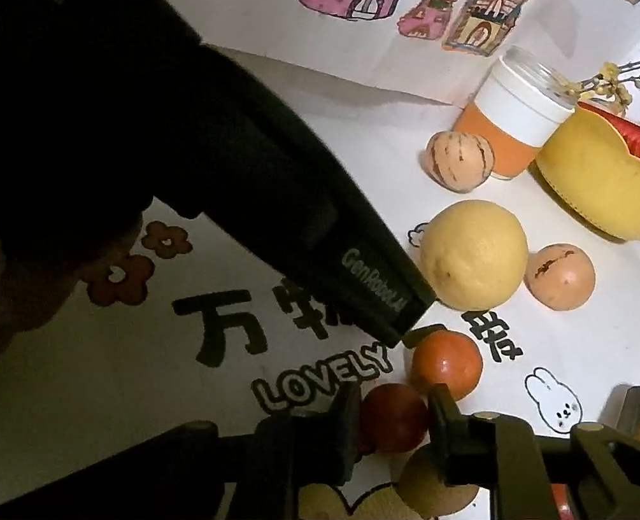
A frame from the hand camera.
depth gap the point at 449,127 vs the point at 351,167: 127 millimeters
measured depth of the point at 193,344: 165 millimeters
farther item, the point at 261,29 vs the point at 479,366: The point at 261,29
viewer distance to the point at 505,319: 256 millimeters
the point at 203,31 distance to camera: 240 millimeters
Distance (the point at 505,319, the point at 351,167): 137 millimeters
